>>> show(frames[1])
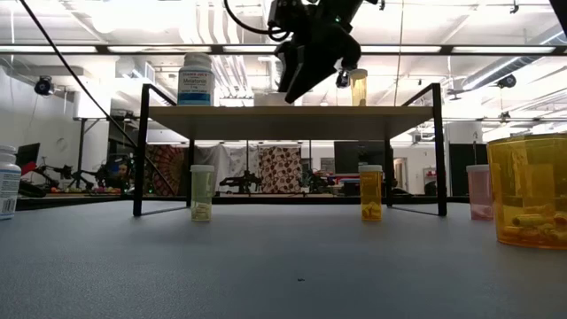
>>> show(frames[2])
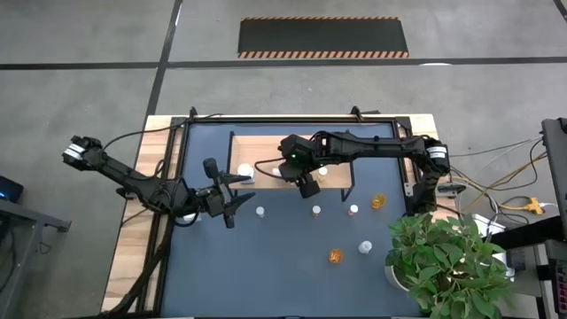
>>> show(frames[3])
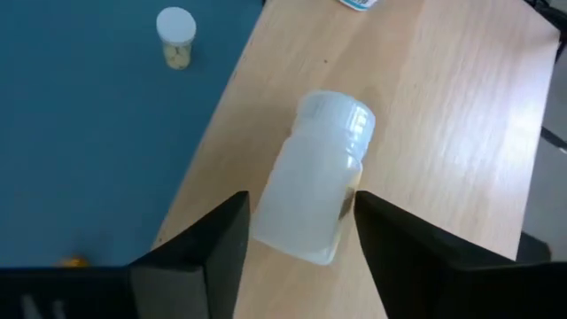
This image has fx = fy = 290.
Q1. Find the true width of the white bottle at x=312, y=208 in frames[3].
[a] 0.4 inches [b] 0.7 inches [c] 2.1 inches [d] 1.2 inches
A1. d

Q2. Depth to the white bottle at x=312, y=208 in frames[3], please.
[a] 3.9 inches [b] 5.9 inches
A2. a

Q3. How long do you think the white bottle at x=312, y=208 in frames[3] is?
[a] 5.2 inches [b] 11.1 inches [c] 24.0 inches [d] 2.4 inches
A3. d

